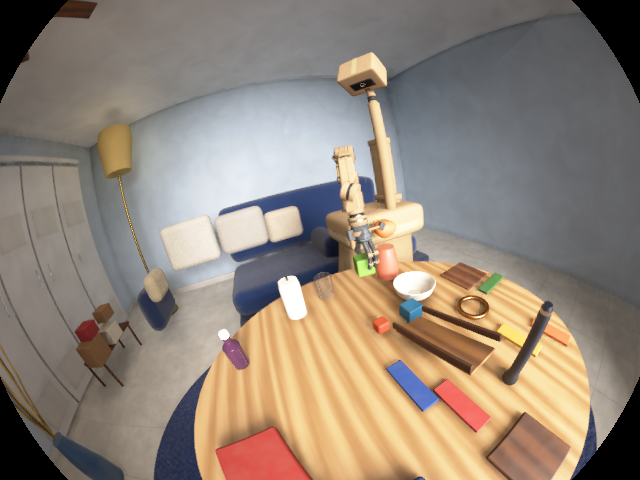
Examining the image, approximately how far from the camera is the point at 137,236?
2333mm

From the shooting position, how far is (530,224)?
1.555 metres

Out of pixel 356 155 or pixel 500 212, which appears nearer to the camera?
pixel 500 212

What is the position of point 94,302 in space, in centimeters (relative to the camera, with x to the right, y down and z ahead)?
(-286.2, 79.3, 145.3)

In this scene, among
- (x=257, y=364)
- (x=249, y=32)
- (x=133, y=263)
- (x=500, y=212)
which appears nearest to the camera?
(x=257, y=364)

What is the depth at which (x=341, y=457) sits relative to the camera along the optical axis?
23.6cm

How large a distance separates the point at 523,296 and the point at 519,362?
372 mm

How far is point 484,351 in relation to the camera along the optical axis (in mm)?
290

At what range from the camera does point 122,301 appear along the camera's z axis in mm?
2156

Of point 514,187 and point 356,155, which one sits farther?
point 356,155

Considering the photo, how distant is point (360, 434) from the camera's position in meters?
0.279

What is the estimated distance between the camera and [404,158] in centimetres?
340.2

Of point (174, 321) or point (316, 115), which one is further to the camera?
point (316, 115)

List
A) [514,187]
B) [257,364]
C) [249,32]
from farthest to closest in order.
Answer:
[514,187]
[249,32]
[257,364]

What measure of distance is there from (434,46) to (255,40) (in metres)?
2.227

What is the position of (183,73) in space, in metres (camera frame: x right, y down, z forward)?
(-1.530, -1.867, 1.461)

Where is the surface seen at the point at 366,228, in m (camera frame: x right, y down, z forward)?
(0.135, -0.033, 0.599)

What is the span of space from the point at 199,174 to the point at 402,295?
9.564 ft

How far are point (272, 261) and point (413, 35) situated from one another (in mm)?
3173

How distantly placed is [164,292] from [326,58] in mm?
3340

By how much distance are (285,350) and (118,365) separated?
2428mm

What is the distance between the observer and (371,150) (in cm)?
99.8

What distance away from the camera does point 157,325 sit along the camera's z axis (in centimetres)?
154.9
